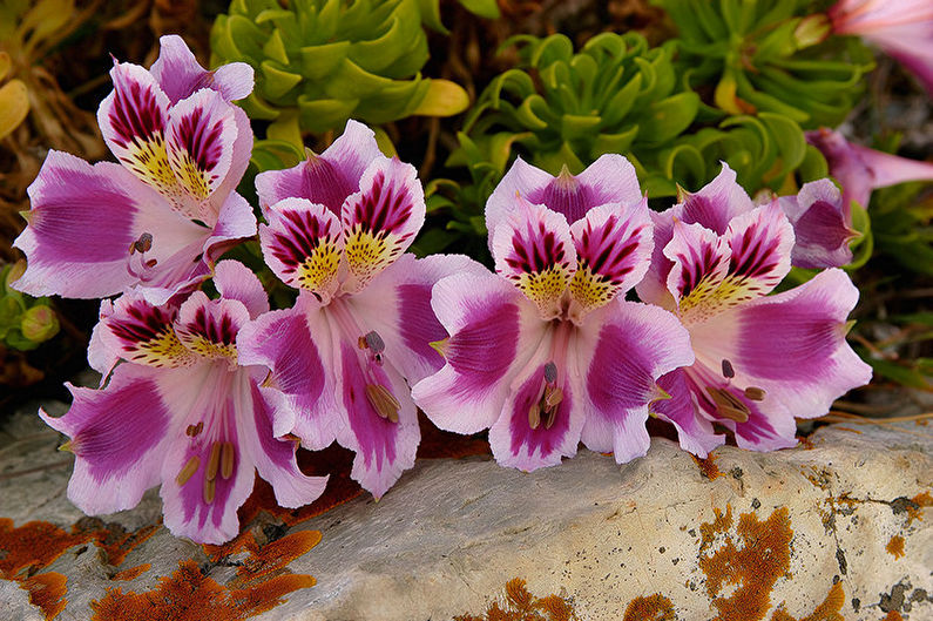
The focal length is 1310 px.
The overall length of the cluster of flowers works out to thirteen centimetres.
The actual distance between the flower petal at (789, 339) and the cluster of flowers at (410, 306) is close to six centimetres.
Seen from the camera, the magenta petal at (478, 350) lies at a depth of twenty centimetres.
The z-distance from the camera to the flower petal at (789, 339) is twenty-one centimetres.
The cluster of flowers appears at a camera distance of twenty-one centimetres.
